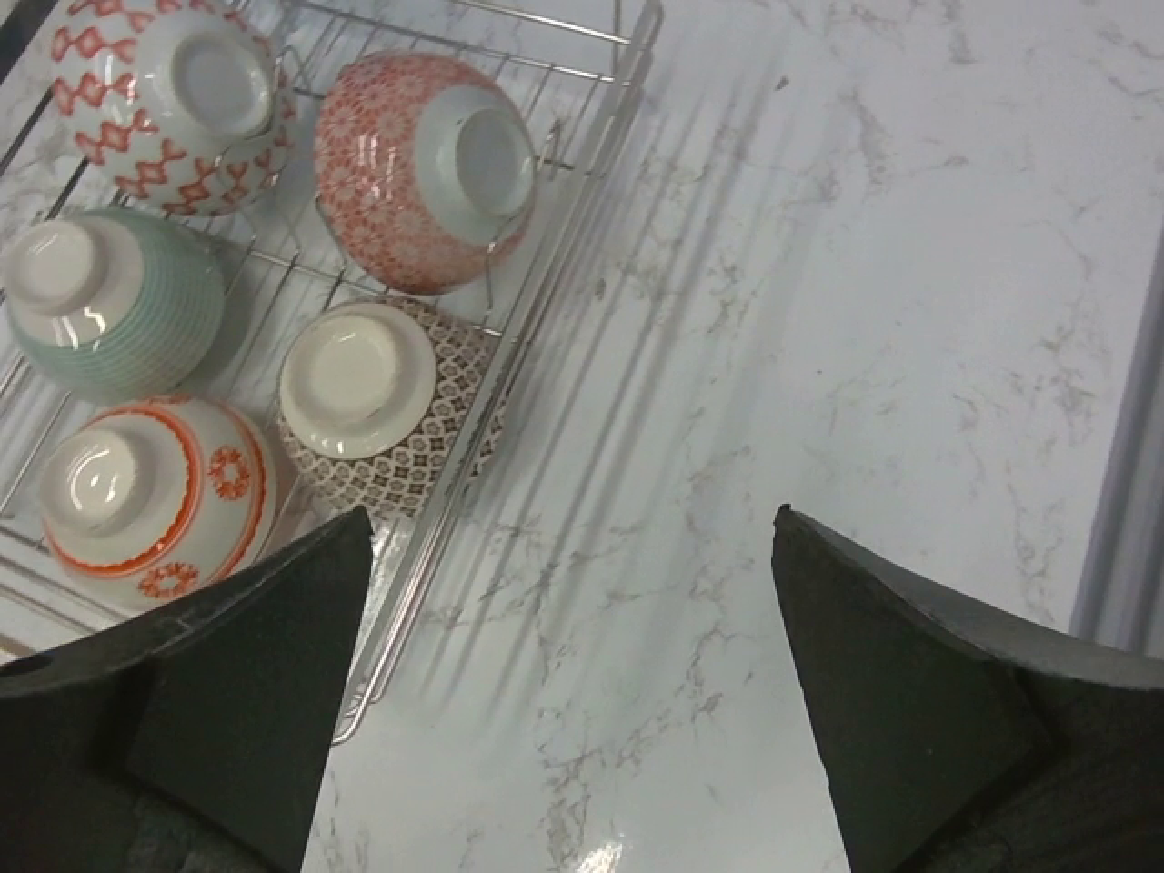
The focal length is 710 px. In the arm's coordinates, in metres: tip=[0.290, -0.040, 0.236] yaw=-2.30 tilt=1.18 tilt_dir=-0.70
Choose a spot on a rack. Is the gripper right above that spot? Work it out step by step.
Rack: pixel (571, 73)
Going straight down, the gripper lands at: (603, 612)
Error right in the picture ~ -0.014 m
Error up in the picture ~ 0.328 m
Picture right, in the arm's axes = (cos(yaw), sin(yaw)) = (cos(-2.30), sin(-2.30)) = (-0.666, -0.746)
Picture up, in the arm's axes = (-sin(yaw), cos(yaw)) = (0.746, -0.666)
Move = error right * picture right + error up * picture up = -0.014 * (-0.666, -0.746) + 0.328 * (0.746, -0.666) = (0.254, -0.208) m
Goal = tip + move = (0.290, -0.040) + (0.254, -0.208) = (0.544, -0.248) m
Length of the move = sqrt(0.254**2 + (-0.208)**2) = 0.328 m
Lined up (within 0.02 m)? 0.328 >= 0.02, so no
